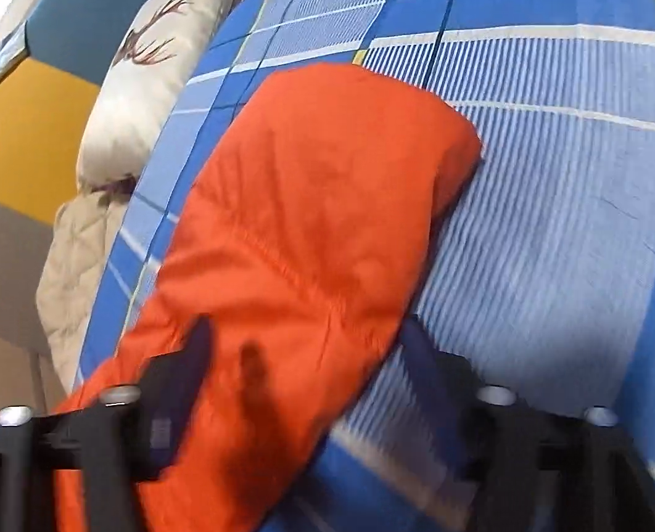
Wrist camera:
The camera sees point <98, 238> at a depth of 75.4 cm.
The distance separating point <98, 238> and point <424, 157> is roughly 83.6 cm.
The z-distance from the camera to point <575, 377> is 9.9 cm.
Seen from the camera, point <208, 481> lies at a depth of 15.9 cm.
